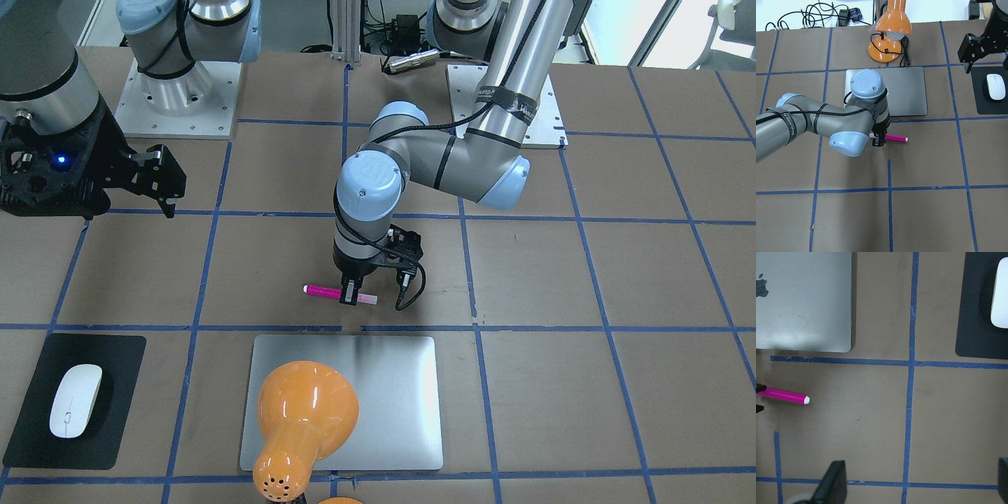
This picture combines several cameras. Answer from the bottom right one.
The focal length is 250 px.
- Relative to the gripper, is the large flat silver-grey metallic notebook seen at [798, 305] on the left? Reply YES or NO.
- YES.
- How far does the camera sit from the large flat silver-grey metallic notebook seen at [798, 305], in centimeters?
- 42.0 cm.
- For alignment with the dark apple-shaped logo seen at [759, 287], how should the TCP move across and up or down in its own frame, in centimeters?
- 24.8 cm left, 17.4 cm up.
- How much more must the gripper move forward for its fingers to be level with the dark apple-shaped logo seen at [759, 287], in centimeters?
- 27.3 cm.
